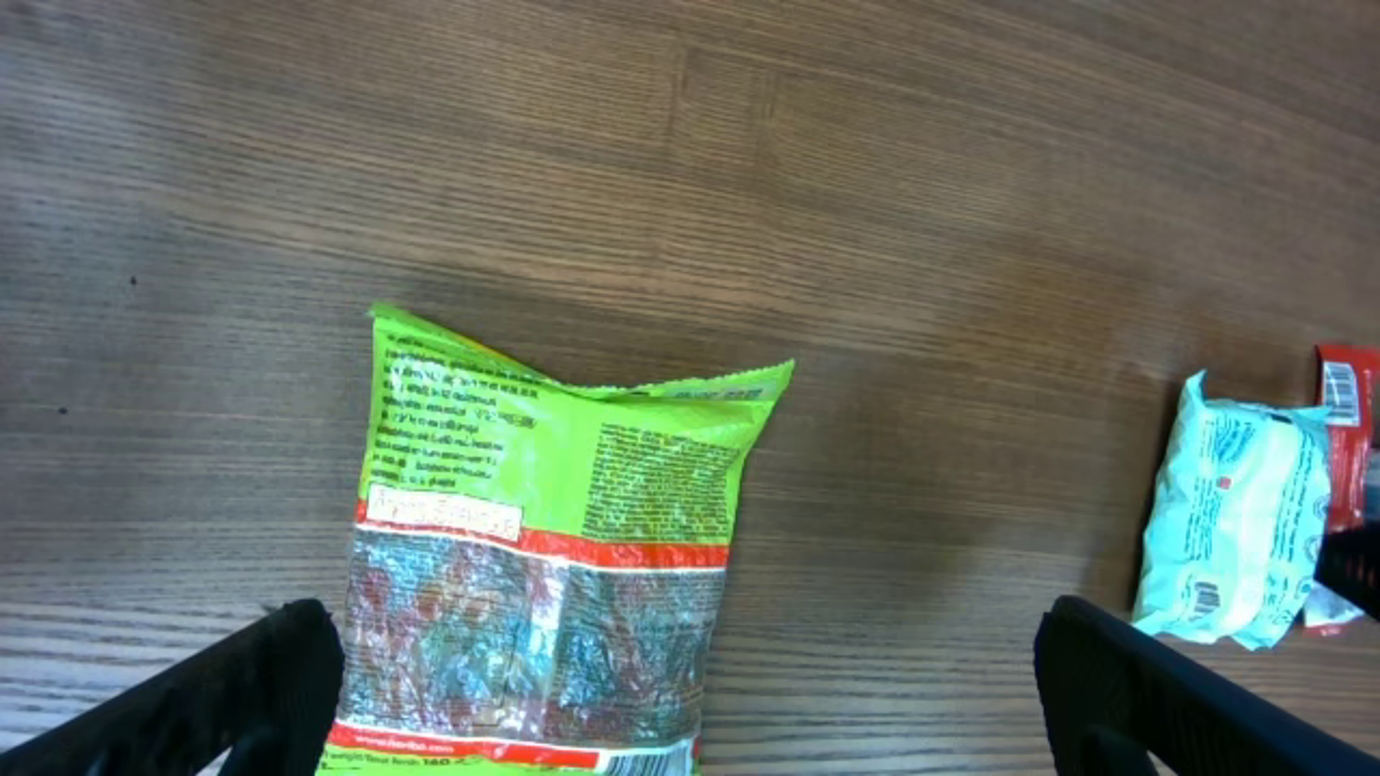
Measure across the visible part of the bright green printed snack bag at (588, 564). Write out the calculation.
Physical size ~ 12.7 cm
Endpoints: (354, 538), (723, 580)
Size in pixels = sqrt((723 - 354)**2 + (580 - 538)**2) = 371 px
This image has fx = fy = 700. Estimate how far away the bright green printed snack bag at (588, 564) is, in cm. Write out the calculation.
Depth = focal length * physical size / size in pixels = 700 * 12.7 / 371 = 24.0 cm
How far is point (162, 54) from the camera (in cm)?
21.6
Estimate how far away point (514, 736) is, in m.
0.236
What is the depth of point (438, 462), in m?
0.225
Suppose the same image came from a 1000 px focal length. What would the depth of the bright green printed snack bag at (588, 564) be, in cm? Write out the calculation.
Depth = focal length * physical size / size in pixels = 1000 * 12.7 / 371 = 34.2 cm
